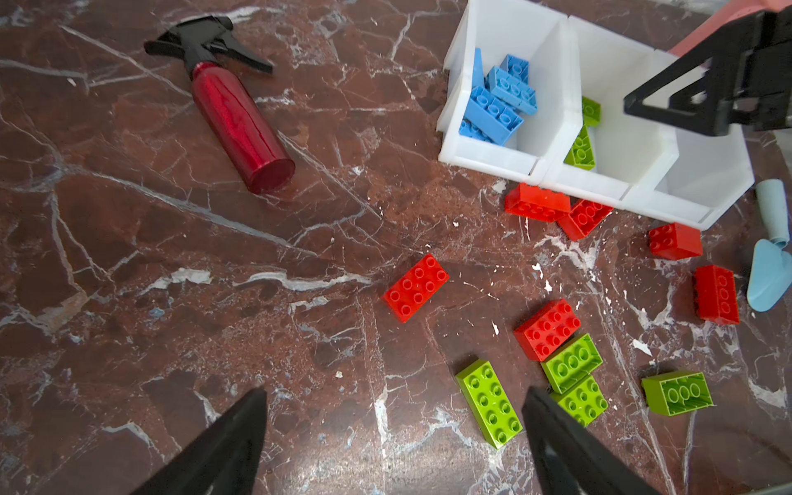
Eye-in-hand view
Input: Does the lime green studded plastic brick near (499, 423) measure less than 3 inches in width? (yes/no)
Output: yes
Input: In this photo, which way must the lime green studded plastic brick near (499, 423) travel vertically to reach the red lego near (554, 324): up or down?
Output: up
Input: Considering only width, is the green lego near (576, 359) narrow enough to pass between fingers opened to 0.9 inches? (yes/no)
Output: no
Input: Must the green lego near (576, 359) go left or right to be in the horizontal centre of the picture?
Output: left
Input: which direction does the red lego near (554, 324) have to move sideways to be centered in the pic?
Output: left
